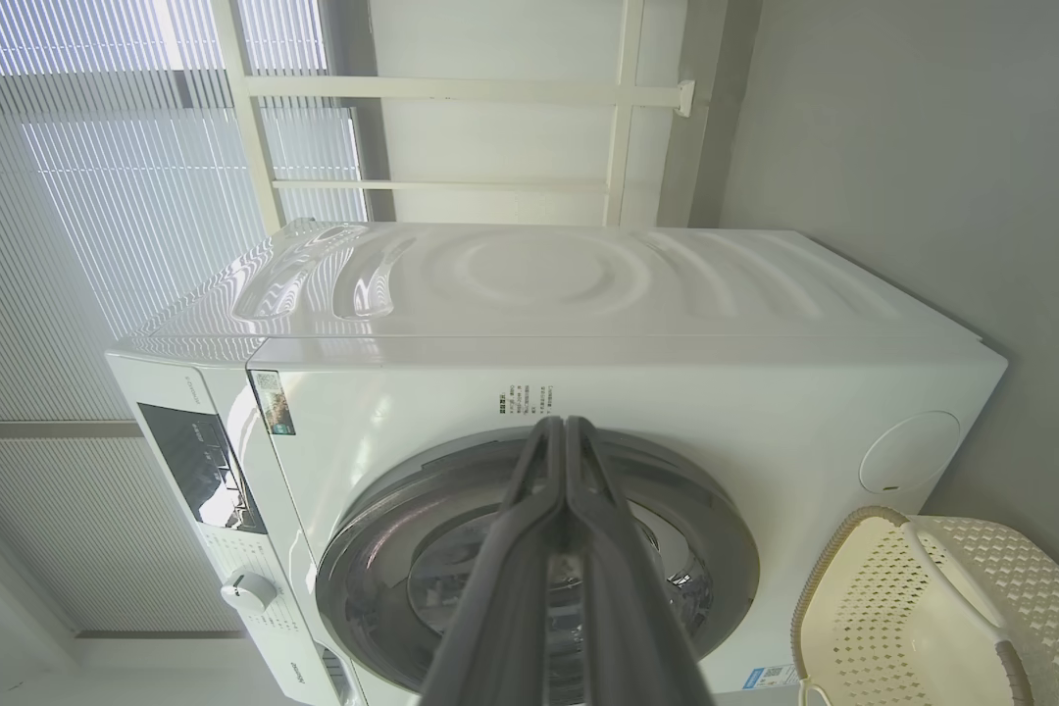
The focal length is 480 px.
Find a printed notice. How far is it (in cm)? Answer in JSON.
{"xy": [528, 398], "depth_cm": 42.2}
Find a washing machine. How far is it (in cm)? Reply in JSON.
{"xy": [344, 380], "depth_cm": 40.9}
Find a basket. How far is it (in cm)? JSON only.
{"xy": [946, 621], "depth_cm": 53.2}
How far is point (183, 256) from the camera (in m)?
1.36
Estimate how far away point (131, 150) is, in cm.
122.4
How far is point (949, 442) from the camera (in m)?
0.47
